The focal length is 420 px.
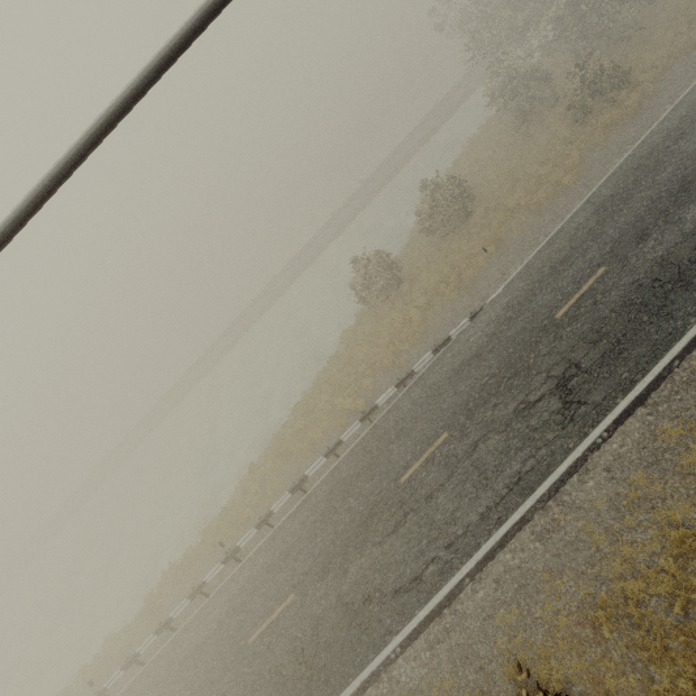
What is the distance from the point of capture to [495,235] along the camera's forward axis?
19.6m

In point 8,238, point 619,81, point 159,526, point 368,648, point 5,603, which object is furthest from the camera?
point 5,603

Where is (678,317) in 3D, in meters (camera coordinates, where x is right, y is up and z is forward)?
(8.50, 0.78, 11.11)

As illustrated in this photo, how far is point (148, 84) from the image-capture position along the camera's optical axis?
6.18ft

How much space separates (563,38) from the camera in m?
25.4

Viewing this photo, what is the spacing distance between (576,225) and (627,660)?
14.0 m

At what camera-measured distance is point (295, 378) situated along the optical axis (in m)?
27.4

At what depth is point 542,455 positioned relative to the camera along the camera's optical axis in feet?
36.8

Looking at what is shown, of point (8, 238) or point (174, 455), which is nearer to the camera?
point (8, 238)

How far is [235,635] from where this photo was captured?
47.9 ft

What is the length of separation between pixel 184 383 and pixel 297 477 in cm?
3050

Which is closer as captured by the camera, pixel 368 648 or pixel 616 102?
pixel 368 648

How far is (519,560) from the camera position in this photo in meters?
10.1

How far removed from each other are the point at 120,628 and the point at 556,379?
2308cm

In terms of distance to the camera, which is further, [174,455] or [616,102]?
[174,455]

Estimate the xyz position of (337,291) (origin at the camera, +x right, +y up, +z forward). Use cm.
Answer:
(-89, 439, 3254)

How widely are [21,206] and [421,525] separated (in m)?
12.5

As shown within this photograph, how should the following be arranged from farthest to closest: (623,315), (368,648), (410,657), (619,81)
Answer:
(619,81) → (623,315) → (368,648) → (410,657)

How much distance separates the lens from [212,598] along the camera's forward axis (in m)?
17.1
